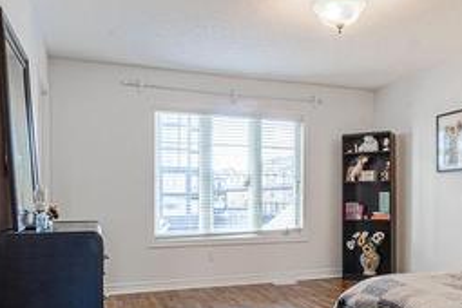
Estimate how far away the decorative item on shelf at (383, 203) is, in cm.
558.6
